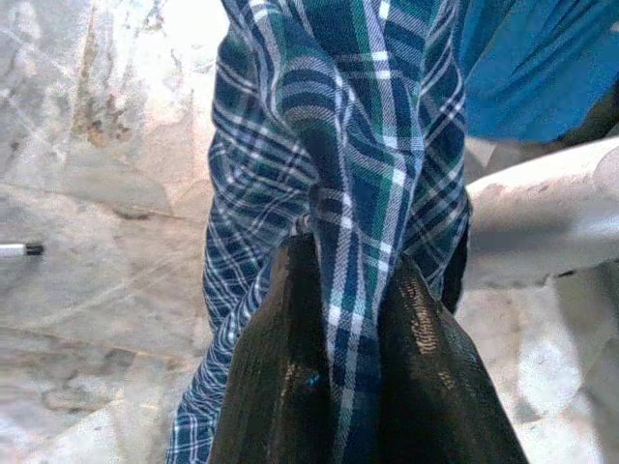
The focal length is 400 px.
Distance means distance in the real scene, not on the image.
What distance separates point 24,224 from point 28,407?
368mm

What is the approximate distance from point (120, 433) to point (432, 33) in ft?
2.689

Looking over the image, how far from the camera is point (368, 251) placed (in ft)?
0.221

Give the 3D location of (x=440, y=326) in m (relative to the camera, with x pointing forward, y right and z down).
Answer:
(0.063, 0.020, 0.015)

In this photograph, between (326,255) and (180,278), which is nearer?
(326,255)

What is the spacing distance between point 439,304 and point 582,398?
105.2 cm

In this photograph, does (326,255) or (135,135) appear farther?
(135,135)

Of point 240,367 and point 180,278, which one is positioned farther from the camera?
point 180,278

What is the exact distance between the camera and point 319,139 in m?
0.067

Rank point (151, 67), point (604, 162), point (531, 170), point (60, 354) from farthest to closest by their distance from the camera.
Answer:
1. point (151, 67)
2. point (60, 354)
3. point (531, 170)
4. point (604, 162)

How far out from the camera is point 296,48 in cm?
7.2

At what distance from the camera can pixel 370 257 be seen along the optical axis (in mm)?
67

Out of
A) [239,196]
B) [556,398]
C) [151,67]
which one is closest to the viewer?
[239,196]

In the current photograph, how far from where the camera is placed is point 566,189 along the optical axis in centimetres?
24.2

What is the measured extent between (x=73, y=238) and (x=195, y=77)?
560 mm

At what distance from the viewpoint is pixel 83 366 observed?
0.732 meters

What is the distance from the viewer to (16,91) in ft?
3.257

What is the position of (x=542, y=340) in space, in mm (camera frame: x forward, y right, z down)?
(910, 520, 253)

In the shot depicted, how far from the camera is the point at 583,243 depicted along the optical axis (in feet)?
0.789

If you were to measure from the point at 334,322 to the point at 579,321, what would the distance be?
1.101 m

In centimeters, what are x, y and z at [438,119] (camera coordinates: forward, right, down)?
(10.6, 3.3, -3.0)

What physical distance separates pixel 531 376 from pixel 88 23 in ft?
4.983

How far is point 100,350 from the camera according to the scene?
29.48 inches
